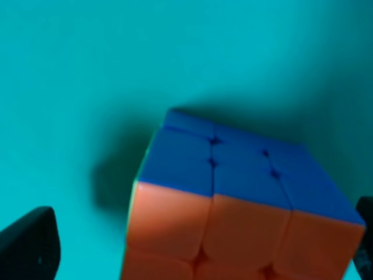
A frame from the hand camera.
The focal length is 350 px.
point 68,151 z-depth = 0.143 meters
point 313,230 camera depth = 0.084 meters
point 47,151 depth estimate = 0.143 meters
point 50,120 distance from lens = 0.139 meters
